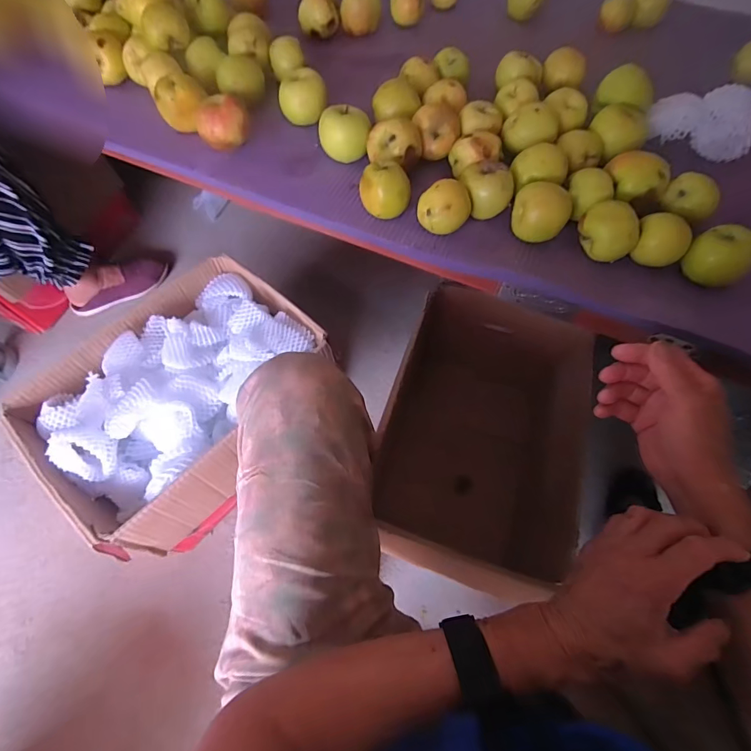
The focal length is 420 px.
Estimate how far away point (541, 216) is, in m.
0.460
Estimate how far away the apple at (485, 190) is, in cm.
50.1
